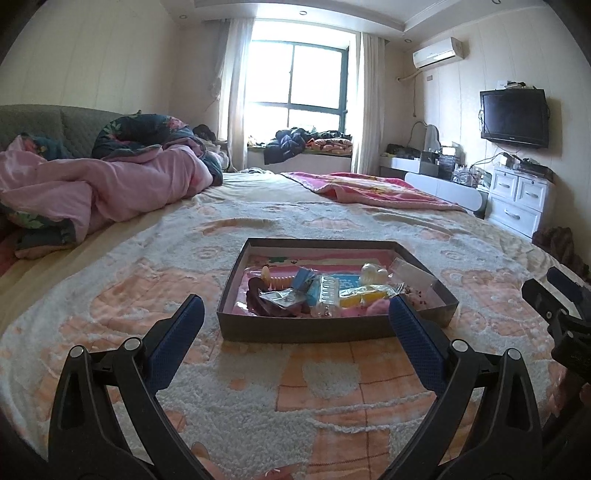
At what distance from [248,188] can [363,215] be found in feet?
2.14

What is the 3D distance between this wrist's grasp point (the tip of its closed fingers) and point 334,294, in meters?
0.14

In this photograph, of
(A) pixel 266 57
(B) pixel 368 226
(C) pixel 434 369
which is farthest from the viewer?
(A) pixel 266 57

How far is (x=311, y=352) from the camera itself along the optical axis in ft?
0.72

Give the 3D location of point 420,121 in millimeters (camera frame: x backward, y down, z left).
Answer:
(-2503, -1563, -1725)

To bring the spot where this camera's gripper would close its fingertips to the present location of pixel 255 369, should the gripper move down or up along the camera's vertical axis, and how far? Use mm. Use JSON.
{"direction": "down", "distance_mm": 96}

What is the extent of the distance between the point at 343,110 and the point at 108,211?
359.8cm

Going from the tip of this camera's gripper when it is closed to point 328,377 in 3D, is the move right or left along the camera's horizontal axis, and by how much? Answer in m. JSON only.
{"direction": "right", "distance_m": 0.032}

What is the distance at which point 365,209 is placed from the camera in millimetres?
788

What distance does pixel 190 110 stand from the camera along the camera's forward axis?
2378 mm

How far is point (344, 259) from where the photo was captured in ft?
1.42

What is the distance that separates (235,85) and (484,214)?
2.90 m

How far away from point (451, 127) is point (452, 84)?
1.862 feet

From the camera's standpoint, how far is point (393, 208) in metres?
0.88

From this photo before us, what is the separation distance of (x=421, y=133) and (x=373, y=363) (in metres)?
3.27

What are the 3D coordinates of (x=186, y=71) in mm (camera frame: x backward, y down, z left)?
(-2180, -2181, 1442)

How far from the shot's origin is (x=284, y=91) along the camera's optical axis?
298.7cm

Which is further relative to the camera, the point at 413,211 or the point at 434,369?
the point at 413,211

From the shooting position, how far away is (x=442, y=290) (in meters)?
0.28

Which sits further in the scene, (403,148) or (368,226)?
(403,148)

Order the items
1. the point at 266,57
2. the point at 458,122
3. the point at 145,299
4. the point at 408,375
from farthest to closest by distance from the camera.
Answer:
the point at 266,57 → the point at 458,122 → the point at 145,299 → the point at 408,375

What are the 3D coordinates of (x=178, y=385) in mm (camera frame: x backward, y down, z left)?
(-156, 138, 107)

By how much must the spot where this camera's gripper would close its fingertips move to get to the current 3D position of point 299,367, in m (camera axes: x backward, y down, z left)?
(-0.069, 0.096, -0.005)

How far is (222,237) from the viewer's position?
0.52m

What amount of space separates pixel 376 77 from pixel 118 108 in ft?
10.10

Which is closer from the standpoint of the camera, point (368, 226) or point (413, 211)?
point (368, 226)

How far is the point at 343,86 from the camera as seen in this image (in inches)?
121.35
